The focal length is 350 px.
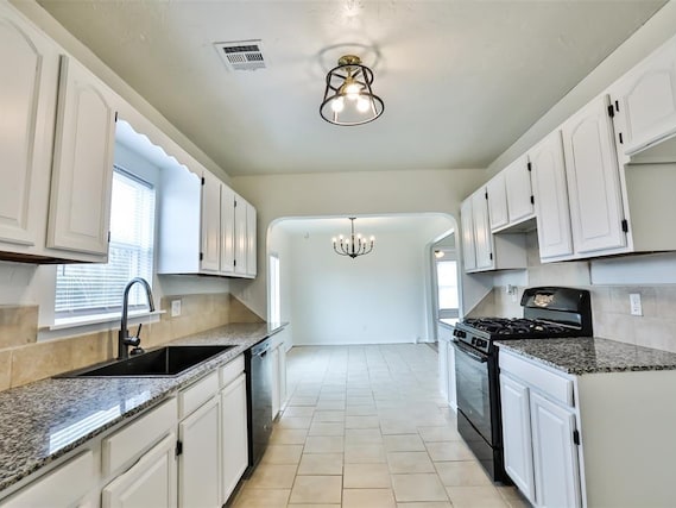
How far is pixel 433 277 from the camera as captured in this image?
7.67m

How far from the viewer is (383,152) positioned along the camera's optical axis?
3478mm

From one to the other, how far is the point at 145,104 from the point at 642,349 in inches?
135

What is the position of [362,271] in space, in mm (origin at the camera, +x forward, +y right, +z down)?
(8021, 572, 408)

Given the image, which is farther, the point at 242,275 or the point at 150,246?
the point at 242,275

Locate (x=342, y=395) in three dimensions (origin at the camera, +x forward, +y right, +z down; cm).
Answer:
(422, 6, 171)

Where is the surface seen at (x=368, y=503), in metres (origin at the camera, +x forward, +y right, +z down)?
(2.13, 0.19, 1.52)

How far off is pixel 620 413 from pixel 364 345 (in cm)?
635

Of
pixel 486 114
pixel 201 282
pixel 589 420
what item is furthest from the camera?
pixel 201 282

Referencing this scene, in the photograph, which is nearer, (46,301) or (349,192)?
(46,301)

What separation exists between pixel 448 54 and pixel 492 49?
0.25m

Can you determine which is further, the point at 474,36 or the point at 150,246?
the point at 150,246

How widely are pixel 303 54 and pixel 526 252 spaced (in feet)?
8.39

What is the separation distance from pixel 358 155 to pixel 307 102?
110 centimetres

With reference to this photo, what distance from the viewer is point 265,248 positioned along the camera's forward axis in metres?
4.04

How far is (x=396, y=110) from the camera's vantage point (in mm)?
2662

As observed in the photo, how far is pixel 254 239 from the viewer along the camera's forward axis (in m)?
3.91

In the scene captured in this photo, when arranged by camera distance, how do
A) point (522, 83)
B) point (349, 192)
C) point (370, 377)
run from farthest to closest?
point (370, 377) > point (349, 192) > point (522, 83)

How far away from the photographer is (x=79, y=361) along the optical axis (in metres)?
1.79

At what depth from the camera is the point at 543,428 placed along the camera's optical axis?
1.80 meters

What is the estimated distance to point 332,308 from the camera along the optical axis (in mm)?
7989

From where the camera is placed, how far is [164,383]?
149 centimetres

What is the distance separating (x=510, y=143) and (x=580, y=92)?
0.96 meters
